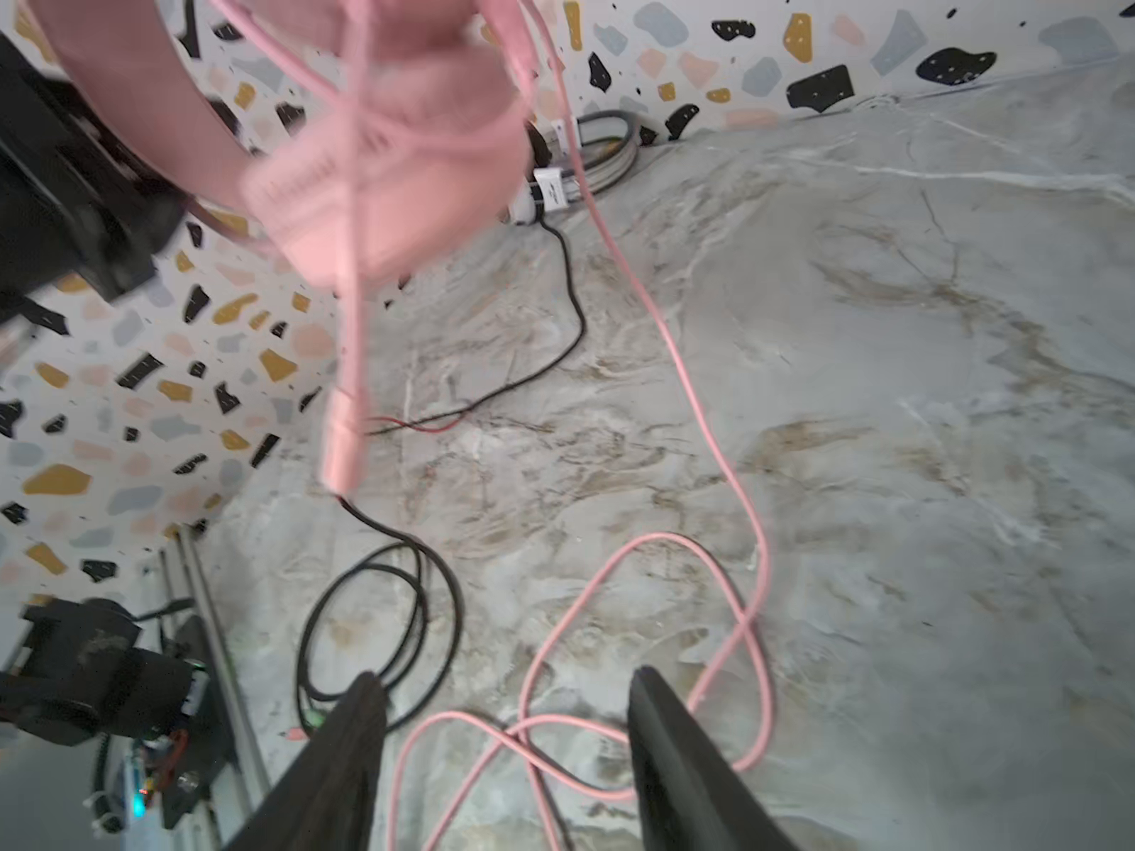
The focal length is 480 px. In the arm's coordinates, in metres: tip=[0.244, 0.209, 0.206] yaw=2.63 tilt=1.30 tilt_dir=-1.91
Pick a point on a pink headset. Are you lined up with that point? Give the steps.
Pink headset: at (401, 172)
Spot straight below the gripper: (725, 824)
Error right in the picture ~ 0.004 m
Error up in the picture ~ 0.110 m
Picture right, in the arm's axes = (cos(yaw), sin(yaw)) = (cos(2.63), sin(2.63)) = (-0.872, 0.490)
Picture up, in the arm's axes = (-sin(yaw), cos(yaw)) = (-0.490, -0.872)
Move = error right * picture right + error up * picture up = 0.004 * (-0.872, 0.490) + 0.110 * (-0.490, -0.872) = (-0.057, -0.094) m
Target = tip + move = (0.244, 0.209) + (-0.057, -0.094) = (0.187, 0.115) m
Distance to move = sqrt((-0.057)**2 + (-0.094)**2) = 0.110 m
Lined up (within 0.02 m)? 0.110 >= 0.02, so no
